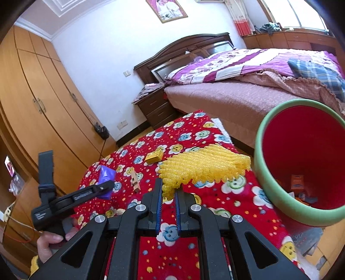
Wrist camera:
the green-rimmed bin at (x=267, y=190) depth value: 13.1 cm
the surface at (x=178, y=255) camera range: 13.1 cm
distance between the green-rimmed bin at (x=267, y=190) and the surface at (x=237, y=132): 70.9 cm
the surface at (x=237, y=132) distance from viewpoint: 75.6 cm
closer to viewer the surface at (x=93, y=78) vs the surface at (x=211, y=188): the surface at (x=211, y=188)
farther of the surface at (x=167, y=114) and the surface at (x=67, y=147): the surface at (x=167, y=114)
the surface at (x=139, y=83) depth: 187.7 cm
line length the surface at (x=167, y=114) to the surface at (x=211, y=188): 174.9 cm
